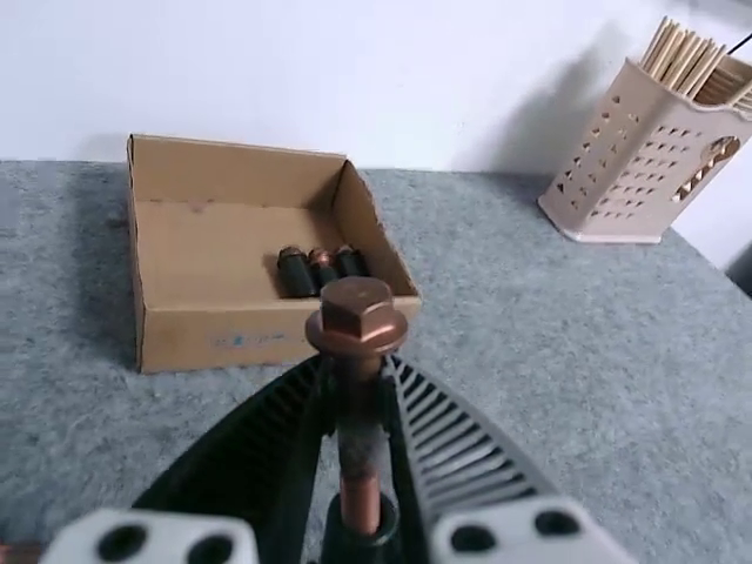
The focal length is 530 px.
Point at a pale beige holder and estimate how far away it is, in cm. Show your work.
Location: (640, 165)
Endpoints: (598, 241), (687, 99)
Apparent size = sqrt((687 - 598)**2 + (241 - 99)**2) = 168 px
Physical size ~ 15.5 cm
Depth = focal length * physical size / apparent size = 530 * 15.5 / 168 = 48.9 cm
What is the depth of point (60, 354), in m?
0.274
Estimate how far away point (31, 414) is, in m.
0.248
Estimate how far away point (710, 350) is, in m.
0.462
